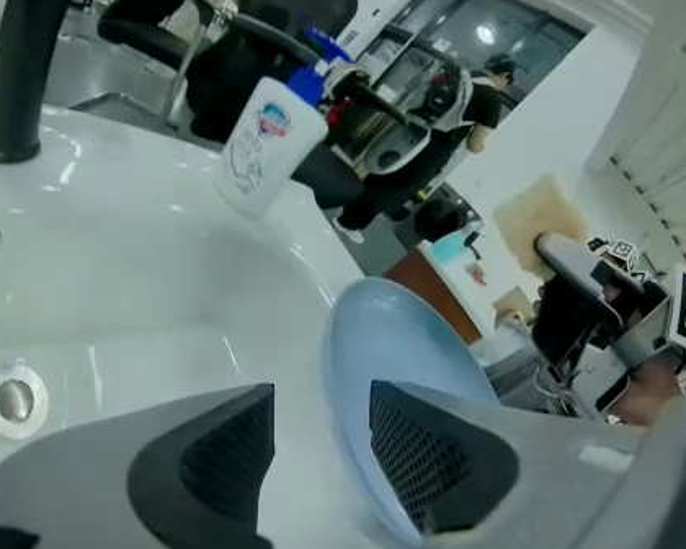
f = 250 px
Estimate depth: the white bottle at x=262, y=151. No need to be exact. Approximately 0.2 m
Tell me how far into the scene the spot at pixel x=494, y=142 sits, measured from the camera. No need to be exact. Approximately 2.7 m
how far away is the spot at pixel x=449, y=172 from the camera in this shot
No need to be exact. Approximately 3.0 m
Distance of the spot at pixel x=399, y=48 from the lens? No need to be exact. Approximately 3.6 m
For my depth test, please say which of the spot at pixel x=134, y=71 and the spot at pixel x=489, y=164 is the farther object. The spot at pixel x=489, y=164
Need to know if the spot at pixel x=240, y=236 is further from the camera than the spot at pixel x=381, y=82. Reply YES or NO. NO
